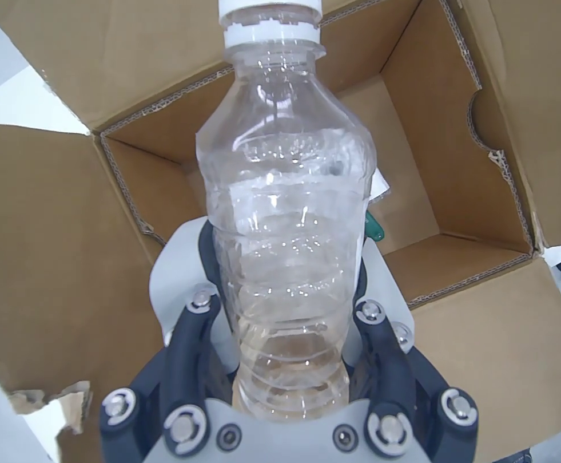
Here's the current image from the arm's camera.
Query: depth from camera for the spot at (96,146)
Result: 8.2 inches.
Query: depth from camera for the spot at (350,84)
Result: 13.5 inches.
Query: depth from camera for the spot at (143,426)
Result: 2.6 inches.
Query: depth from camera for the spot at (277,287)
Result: 3.6 inches.
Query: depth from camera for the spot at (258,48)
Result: 3.3 inches.
